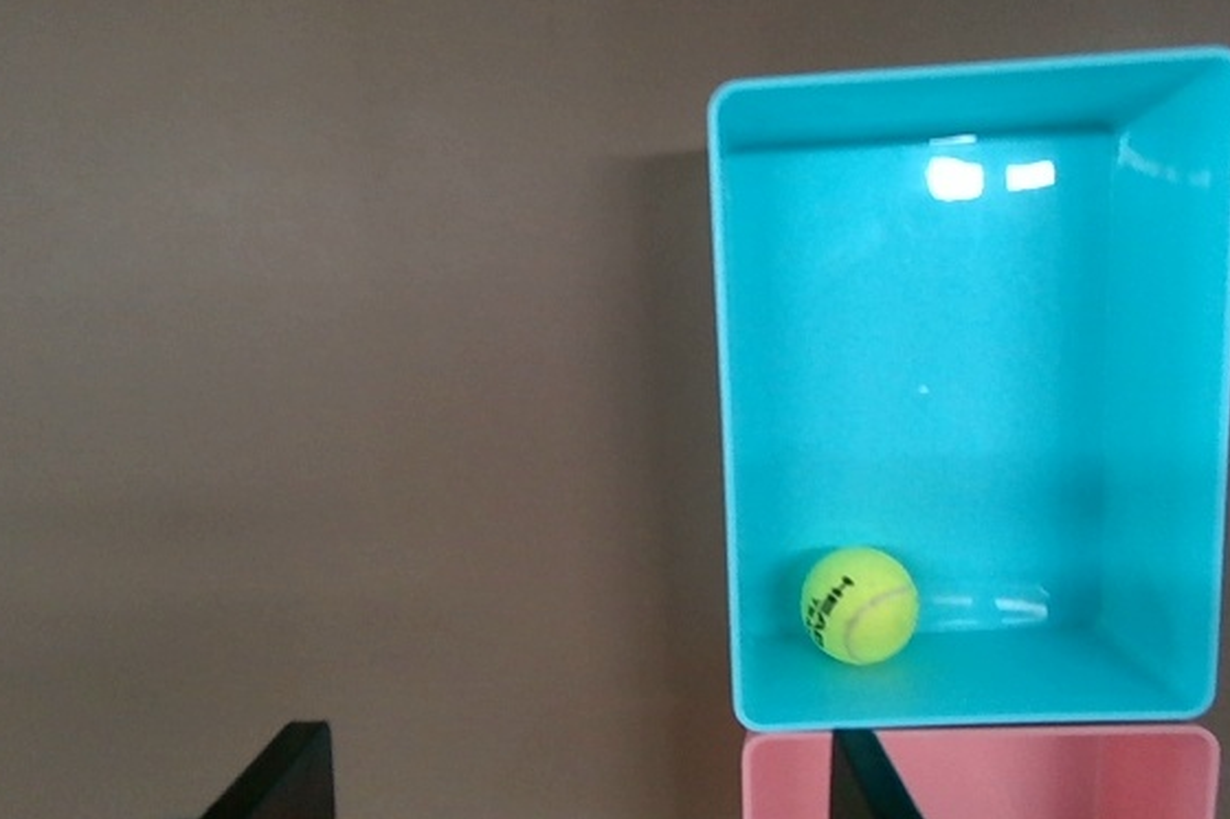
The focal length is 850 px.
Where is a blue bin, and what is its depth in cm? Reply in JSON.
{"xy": [1189, 348], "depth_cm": 41.3}
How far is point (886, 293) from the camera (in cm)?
49.7
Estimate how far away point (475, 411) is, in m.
0.521
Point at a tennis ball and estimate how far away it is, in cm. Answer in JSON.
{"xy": [857, 607], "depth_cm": 47.2}
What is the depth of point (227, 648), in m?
0.556
